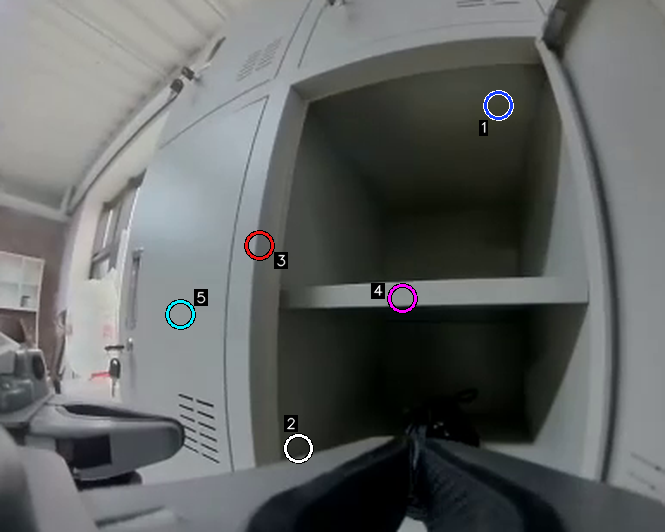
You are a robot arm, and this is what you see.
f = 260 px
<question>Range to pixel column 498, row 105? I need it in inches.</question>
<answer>9.6 in.</answer>
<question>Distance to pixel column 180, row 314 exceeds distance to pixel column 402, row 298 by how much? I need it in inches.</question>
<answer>The gap is 2.5 in.</answer>
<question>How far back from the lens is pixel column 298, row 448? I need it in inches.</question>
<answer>That's 9.4 in.</answer>
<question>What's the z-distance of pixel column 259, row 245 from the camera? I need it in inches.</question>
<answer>It's about 9.1 in away.</answer>
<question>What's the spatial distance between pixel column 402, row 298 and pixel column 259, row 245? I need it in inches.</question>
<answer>I'd say 5.1 in.</answer>
